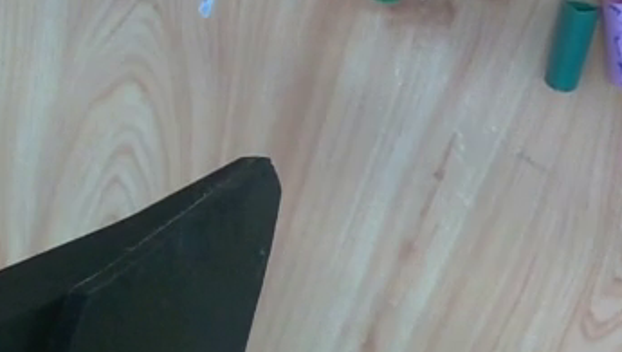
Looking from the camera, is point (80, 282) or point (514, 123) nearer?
point (80, 282)

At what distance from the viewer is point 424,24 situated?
10.73 inches

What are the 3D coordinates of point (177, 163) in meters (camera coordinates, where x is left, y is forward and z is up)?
(0.052, 0.343, 0.006)

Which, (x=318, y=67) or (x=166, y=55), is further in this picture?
(x=166, y=55)

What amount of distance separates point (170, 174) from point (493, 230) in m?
0.136

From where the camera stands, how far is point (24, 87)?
1.158ft

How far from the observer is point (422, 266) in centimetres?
32.2

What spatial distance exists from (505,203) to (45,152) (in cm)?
19.8

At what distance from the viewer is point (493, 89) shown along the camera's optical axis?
0.274 m

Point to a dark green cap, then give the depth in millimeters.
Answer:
(570,44), 247 millimeters

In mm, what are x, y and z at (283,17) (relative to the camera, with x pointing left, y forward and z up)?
(9, 293, 58)

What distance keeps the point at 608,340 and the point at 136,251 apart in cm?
25.1

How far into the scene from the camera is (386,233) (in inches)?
12.64

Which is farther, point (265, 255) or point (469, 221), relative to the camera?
point (469, 221)

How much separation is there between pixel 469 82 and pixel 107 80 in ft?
0.486

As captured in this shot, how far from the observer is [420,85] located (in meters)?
0.284

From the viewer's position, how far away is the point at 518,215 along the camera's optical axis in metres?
0.295

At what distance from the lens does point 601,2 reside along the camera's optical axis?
0.244m
